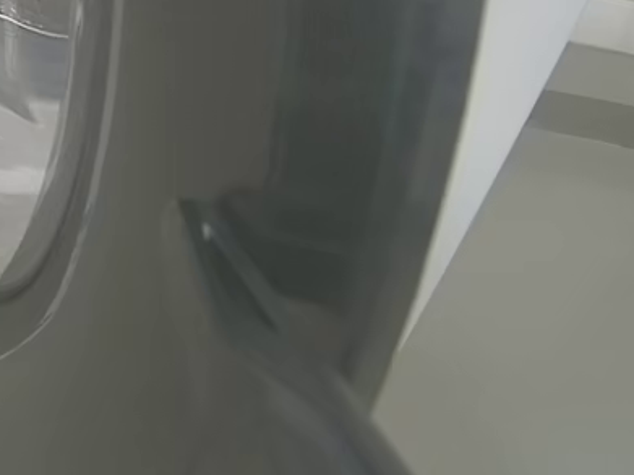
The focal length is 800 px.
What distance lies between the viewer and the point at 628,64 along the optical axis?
1.51 metres

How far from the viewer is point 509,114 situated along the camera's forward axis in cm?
51.2

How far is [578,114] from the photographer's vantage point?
1.38m

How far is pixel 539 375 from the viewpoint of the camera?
0.90 m
